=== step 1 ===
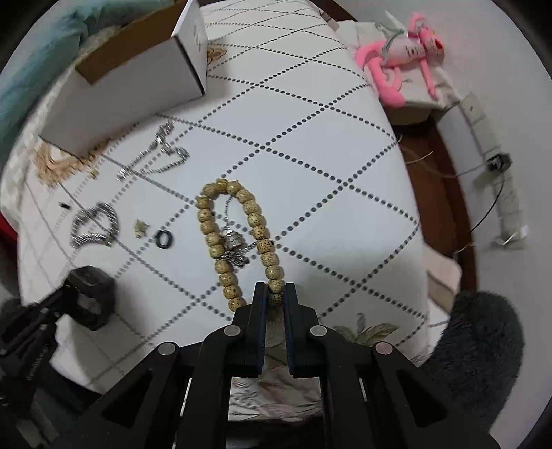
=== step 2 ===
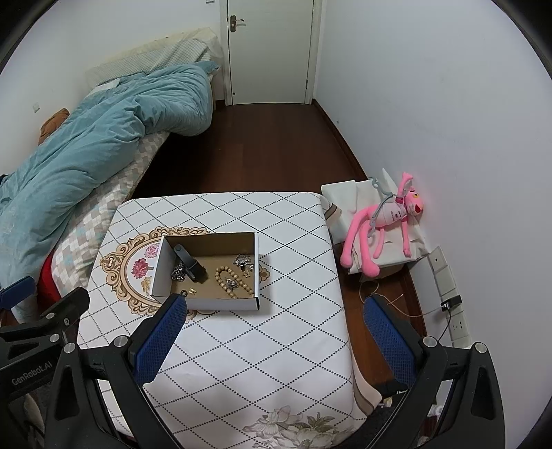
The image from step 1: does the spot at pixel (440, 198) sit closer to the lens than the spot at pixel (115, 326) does nope
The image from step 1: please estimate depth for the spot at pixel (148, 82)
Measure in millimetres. about 115 millimeters
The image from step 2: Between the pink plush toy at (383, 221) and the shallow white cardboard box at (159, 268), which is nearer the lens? the shallow white cardboard box
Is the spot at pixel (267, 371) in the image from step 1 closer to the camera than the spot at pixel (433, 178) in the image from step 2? yep
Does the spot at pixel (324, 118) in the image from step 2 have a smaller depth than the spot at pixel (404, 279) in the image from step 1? nope
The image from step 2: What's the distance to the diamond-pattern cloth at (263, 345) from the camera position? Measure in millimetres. about 327 millimeters
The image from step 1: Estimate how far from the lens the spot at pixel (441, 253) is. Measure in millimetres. about 546 millimeters
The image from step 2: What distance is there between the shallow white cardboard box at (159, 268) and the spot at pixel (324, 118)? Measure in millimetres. about 1952 millimeters
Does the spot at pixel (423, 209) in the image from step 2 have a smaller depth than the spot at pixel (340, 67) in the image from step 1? nope
